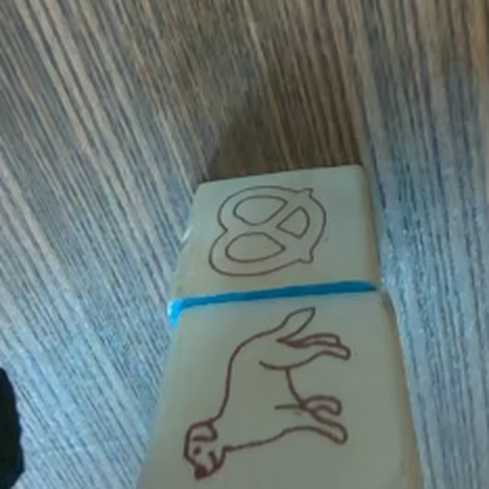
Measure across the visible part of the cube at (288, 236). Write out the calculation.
Real size ~ 2.9 cm
Edge pixels: (183, 253), (373, 223)
Size in pixels = sqrt((373 - 183)**2 + (253 - 223)**2) = 192 px
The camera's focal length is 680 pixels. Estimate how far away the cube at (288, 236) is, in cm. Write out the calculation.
Depth = focal length * real size / size in pixels = 680 * 2.9 / 192 = 10.3 cm
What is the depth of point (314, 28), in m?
0.105
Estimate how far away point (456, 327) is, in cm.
13.9
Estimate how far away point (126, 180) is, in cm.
11.8
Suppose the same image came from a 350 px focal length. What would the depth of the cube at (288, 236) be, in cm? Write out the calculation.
Depth = focal length * real size / size in pixels = 350 * 2.9 / 192 = 5.3 cm
